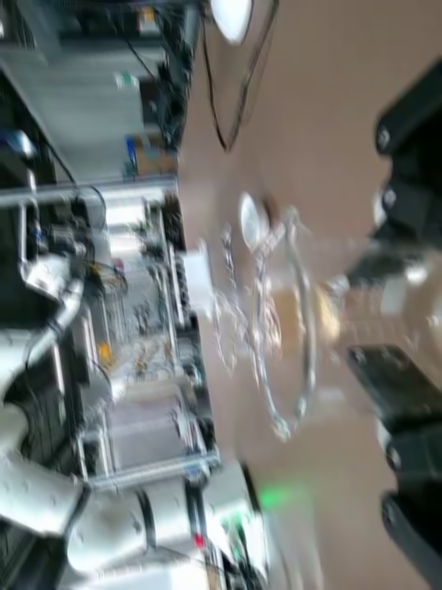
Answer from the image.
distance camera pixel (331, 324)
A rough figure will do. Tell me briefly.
Pixel (331, 324) sits 0.12m from the camera.

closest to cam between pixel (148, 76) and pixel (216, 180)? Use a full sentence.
Of pixel (148, 76) and pixel (216, 180), the lower depth value goes to pixel (216, 180).

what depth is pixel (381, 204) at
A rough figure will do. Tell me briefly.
The depth at pixel (381, 204) is 0.11m.

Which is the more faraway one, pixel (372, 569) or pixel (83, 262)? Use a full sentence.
Looking at pixel (372, 569) and pixel (83, 262), the one further back is pixel (83, 262).

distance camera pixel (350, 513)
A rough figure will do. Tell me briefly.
The depth at pixel (350, 513) is 0.34m.

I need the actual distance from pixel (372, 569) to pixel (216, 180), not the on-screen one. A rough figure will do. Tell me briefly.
The real-world distance between pixel (372, 569) and pixel (216, 180) is approximately 0.64m.

